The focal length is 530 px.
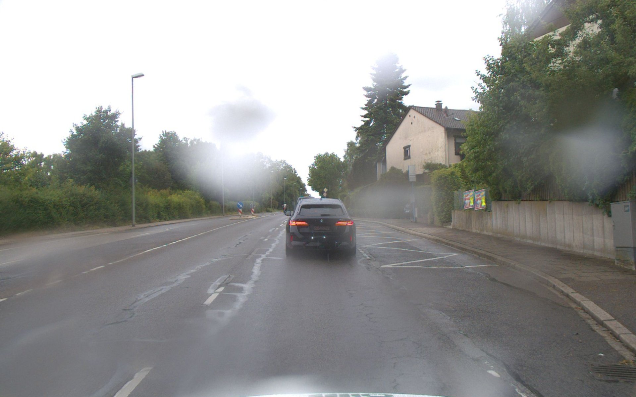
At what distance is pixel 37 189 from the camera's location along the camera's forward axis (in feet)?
114

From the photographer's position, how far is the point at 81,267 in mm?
12383

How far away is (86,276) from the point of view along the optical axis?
1076cm

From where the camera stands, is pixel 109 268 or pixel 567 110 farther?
pixel 567 110

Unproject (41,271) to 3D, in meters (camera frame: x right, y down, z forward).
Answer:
(-6.15, 1.59, 11.67)

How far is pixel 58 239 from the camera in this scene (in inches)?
1043

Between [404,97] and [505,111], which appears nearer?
[505,111]

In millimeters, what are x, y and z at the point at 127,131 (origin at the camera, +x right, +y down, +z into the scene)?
(-14501, -4483, 39624)

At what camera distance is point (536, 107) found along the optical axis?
12684 millimetres

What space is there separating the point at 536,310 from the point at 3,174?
28.7 metres

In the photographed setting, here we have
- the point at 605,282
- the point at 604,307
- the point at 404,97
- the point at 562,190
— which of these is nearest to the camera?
the point at 604,307

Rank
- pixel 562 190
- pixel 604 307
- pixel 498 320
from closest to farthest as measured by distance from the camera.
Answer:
pixel 498 320
pixel 604 307
pixel 562 190

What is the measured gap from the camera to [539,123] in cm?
1455

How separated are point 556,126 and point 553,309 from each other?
27.7ft

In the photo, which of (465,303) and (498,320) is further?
(465,303)

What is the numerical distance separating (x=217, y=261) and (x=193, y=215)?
168 feet

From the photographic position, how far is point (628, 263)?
10.3 meters

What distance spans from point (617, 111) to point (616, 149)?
77 cm

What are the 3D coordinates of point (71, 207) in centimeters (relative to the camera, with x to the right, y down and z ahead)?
(-1487, 67, 3151)

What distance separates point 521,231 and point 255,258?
8.73 meters

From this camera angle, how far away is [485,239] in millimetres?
17373

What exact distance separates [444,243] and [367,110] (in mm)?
45227

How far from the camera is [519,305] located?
290 inches
